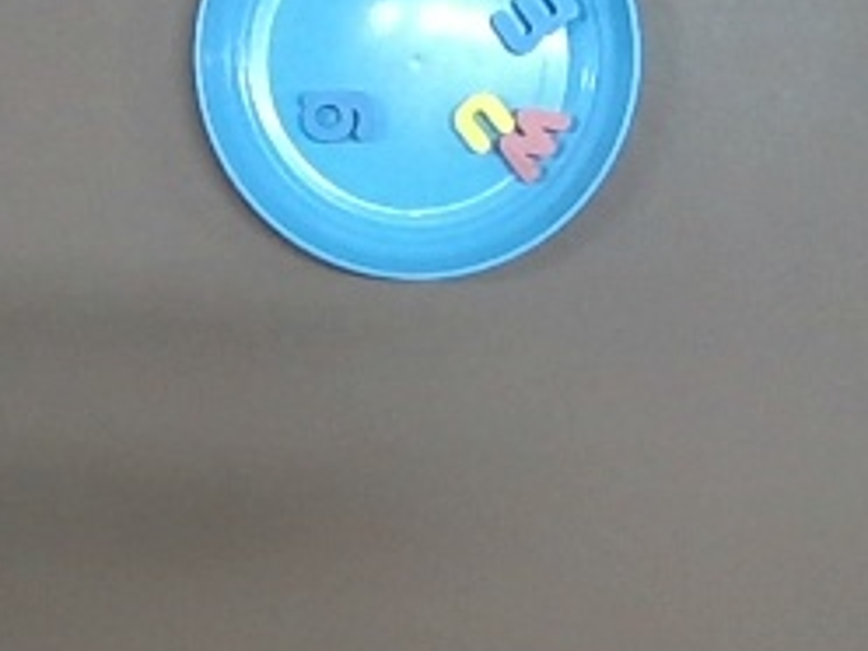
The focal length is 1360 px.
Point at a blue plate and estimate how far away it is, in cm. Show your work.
Location: (418, 22)
Endpoints: (197, 54), (638, 54)
Size in pixels = 638 − 197 = 441 px
Physical size ≈ 19.7 cm
Distance from the camera = focal length × physical size ÷ size in pixels = 1360 × 19.7 ÷ 441 = 60.8 cm
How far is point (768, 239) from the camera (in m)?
0.64
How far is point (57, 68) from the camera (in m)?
0.62
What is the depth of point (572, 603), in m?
0.66
